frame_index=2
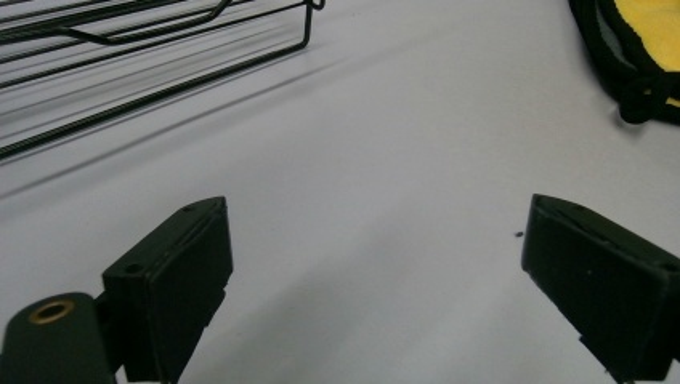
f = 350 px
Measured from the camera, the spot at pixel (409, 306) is 143 millimeters away.
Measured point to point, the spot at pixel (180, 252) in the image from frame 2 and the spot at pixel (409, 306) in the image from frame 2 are 101 millimeters apart.
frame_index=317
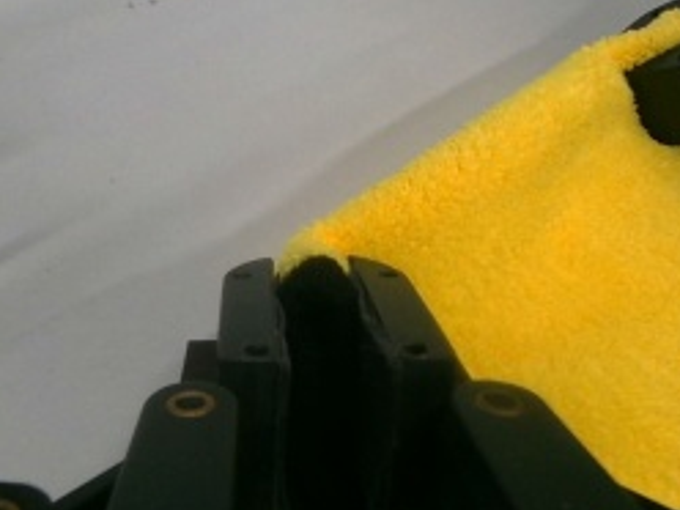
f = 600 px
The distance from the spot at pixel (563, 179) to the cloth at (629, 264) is 20 millimeters.
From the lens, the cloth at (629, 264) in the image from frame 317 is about 124 millimeters away.
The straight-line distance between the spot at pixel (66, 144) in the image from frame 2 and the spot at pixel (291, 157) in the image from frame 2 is 112 millimeters.
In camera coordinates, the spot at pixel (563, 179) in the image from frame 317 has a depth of 125 millimeters.
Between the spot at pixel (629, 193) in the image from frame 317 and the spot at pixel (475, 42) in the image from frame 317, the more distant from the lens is the spot at pixel (475, 42) in the image from frame 317.
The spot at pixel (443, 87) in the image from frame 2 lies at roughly 237 millimeters from the camera.
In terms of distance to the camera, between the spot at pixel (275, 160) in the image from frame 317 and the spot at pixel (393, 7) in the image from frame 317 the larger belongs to the spot at pixel (393, 7) in the image from frame 317.
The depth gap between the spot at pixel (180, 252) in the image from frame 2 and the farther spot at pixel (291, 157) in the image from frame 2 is 115 millimeters.
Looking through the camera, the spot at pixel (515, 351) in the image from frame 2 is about 136 millimeters away.
